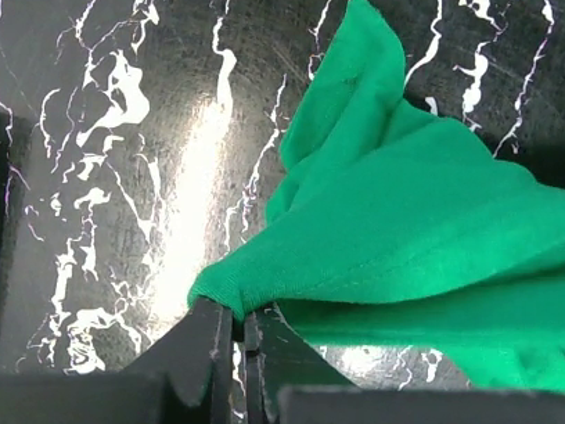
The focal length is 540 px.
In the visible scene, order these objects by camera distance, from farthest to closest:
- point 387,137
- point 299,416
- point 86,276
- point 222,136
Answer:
point 86,276 > point 222,136 > point 387,137 > point 299,416

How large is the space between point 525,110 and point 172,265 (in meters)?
0.209

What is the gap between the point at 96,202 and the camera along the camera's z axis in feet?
1.026

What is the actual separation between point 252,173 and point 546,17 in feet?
0.544

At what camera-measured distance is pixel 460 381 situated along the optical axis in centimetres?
31.9

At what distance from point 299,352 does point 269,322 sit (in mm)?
17

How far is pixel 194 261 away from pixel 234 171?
59 millimetres

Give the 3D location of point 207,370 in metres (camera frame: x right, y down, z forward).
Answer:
(-0.012, 0.025, 0.083)

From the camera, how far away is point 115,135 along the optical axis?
0.302m

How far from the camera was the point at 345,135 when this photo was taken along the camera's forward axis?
26.7 cm

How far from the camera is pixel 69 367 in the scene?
1.119ft

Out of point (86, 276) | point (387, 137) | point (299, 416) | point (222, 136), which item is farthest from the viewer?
point (86, 276)

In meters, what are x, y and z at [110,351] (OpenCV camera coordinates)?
(-0.110, 0.088, 0.335)

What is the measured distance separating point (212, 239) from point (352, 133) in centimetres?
10.2

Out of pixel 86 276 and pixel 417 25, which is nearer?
pixel 417 25

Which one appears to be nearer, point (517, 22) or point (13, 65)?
point (517, 22)

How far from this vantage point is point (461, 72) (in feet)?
0.917

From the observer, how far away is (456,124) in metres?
0.272

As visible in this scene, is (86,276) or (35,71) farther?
(86,276)

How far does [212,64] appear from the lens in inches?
11.36

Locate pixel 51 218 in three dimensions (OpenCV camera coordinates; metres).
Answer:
(-0.139, 0.004, 0.317)

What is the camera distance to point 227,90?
0.291 metres

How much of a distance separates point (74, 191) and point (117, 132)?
4.6 centimetres
